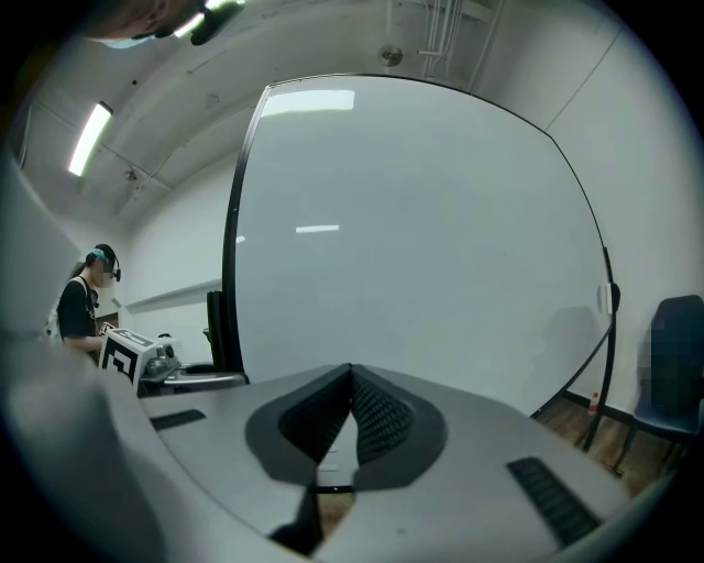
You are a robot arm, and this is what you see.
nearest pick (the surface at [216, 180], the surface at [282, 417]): the surface at [282, 417]
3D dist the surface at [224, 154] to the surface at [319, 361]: 96 in
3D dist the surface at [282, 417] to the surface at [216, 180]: 86 in
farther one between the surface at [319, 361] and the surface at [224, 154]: the surface at [224, 154]
